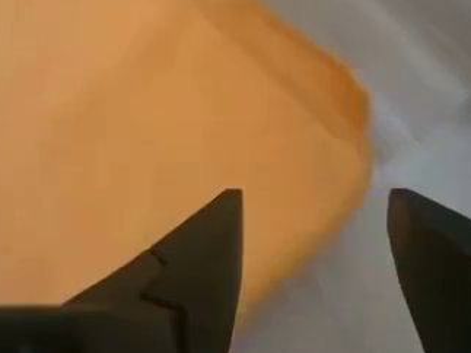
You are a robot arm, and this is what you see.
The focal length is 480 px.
How much do the fingers need to go left or right to get in line with the orange cloth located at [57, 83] (cm)? Round it.
left: 10 cm

Tool tip moves 5 cm along its heading. Still short of the orange cloth afterwards? Write 1 for yes and 0 for no.
1

